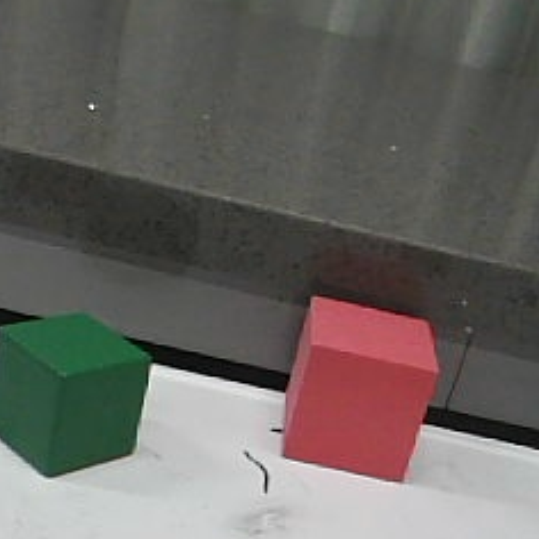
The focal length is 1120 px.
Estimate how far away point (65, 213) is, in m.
0.550
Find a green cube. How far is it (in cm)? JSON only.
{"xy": [69, 384], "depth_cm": 44.6}
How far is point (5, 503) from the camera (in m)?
0.440
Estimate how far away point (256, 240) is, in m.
0.550
